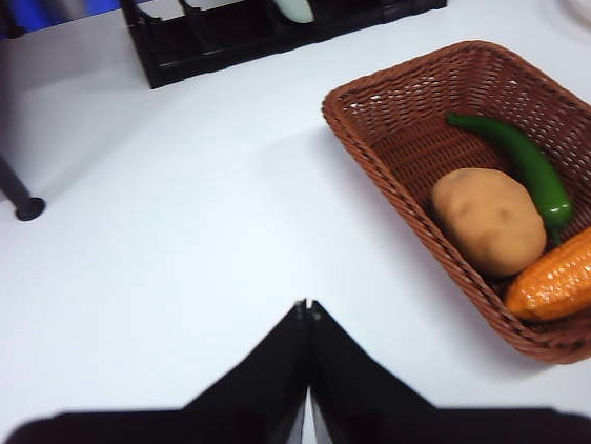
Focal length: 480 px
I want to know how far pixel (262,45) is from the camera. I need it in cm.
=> 59.7 centimetres
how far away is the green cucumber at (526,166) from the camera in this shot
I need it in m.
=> 0.385 metres
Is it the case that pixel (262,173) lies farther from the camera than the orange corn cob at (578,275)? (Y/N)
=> Y
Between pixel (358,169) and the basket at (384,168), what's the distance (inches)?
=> 3.9 inches
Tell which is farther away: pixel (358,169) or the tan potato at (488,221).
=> pixel (358,169)
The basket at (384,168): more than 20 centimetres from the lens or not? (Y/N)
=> Y
